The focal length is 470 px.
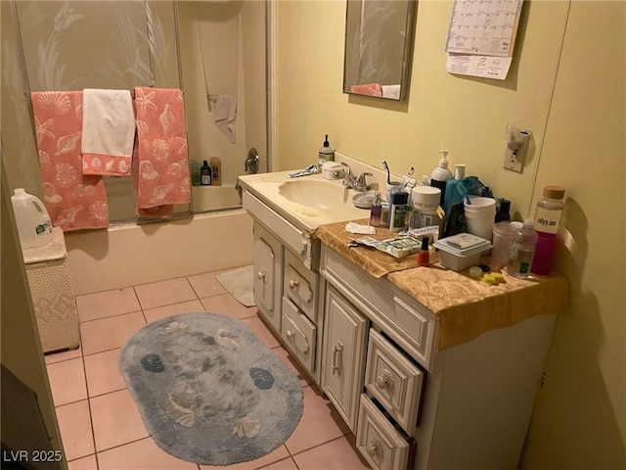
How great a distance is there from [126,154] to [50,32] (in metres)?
0.71

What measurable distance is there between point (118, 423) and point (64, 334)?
609mm

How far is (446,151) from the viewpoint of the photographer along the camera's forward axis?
1.64 m

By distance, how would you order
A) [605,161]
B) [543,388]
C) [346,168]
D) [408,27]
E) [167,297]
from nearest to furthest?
[605,161]
[543,388]
[408,27]
[346,168]
[167,297]

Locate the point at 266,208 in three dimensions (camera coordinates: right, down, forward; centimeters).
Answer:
(-20, -12, 204)

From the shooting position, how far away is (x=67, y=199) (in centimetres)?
249

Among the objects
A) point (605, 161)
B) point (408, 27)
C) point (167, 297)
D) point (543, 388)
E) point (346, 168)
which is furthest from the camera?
point (167, 297)

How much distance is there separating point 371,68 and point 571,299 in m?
1.21

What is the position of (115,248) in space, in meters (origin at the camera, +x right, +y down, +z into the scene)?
(-1.13, 0.08, 2.72)

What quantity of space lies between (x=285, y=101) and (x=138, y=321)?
1.48 m

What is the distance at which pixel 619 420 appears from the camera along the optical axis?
1282mm

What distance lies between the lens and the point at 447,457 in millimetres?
1384

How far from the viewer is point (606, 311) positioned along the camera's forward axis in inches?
50.1

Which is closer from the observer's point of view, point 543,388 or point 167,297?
point 543,388

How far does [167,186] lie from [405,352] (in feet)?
6.11

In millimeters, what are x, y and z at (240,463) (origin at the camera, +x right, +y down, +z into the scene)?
(-255, 800, 1662)

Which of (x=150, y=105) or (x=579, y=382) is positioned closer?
(x=579, y=382)

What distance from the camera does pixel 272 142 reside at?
297cm

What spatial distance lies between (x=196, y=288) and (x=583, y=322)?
6.88 feet

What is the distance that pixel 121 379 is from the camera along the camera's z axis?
80.5 inches

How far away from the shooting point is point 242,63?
322 cm

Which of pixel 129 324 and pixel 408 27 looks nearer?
pixel 408 27

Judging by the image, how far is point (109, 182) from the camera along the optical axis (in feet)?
8.83
